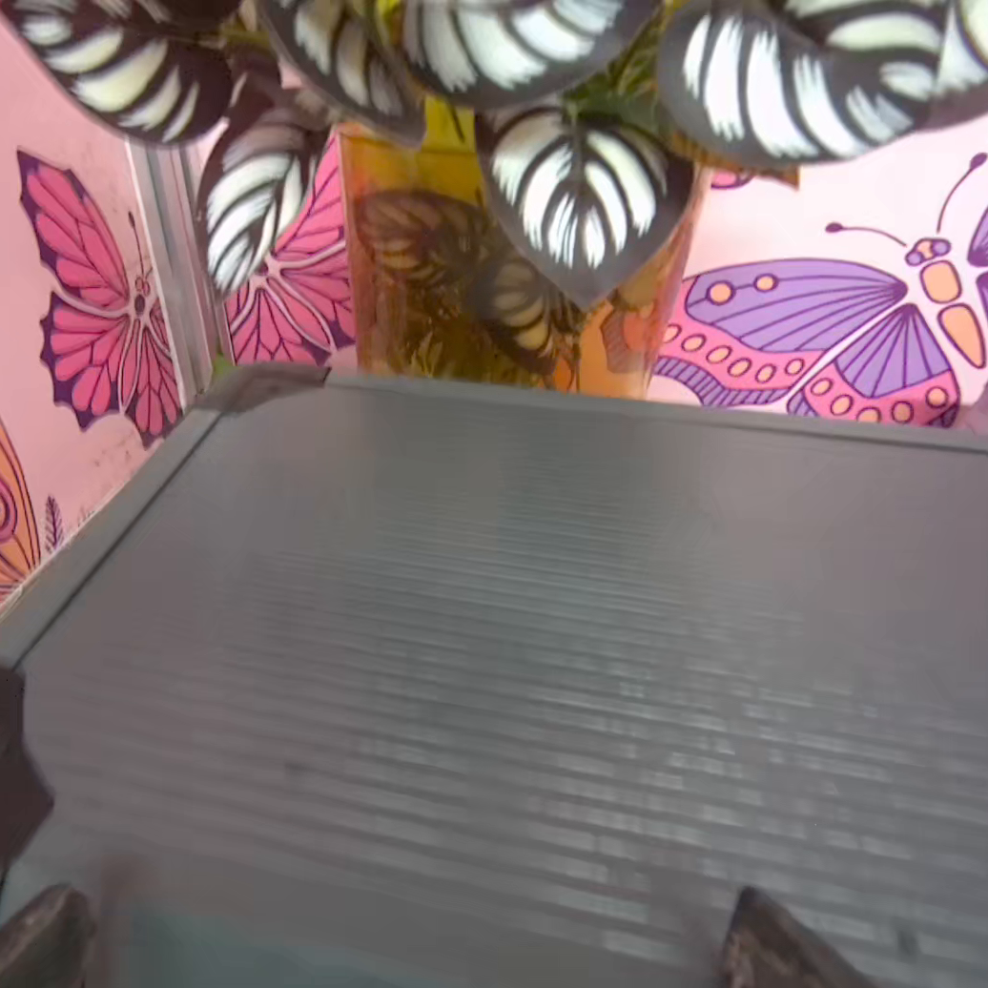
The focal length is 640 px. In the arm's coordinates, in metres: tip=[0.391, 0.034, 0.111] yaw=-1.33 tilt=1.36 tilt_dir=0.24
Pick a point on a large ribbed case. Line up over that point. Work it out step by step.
Large ribbed case: at (610, 693)
Where the gripper would land: (407, 955)
Gap right in the picture: about 0.044 m
Gap up in the picture: about 0.049 m
Picture right, in the arm's axes = (cos(yaw), sin(yaw)) = (cos(-1.33), sin(-1.33)) = (0.238, -0.971)
Picture up, in the arm's axes = (-sin(yaw), cos(yaw)) = (0.971, 0.238)
Move = gap right * picture right + gap up * picture up = 0.044 * (0.238, -0.971) + 0.049 * (0.971, 0.238) = (0.058, -0.031) m
Target = tip + move = (0.391, 0.034) + (0.058, -0.031) = (0.449, 0.003) m
Distance to move = sqrt(0.058^2 + (-0.031)^2) = 0.066 m
Lined up already (within 0.02 m)? 0.066 >= 0.02, so no
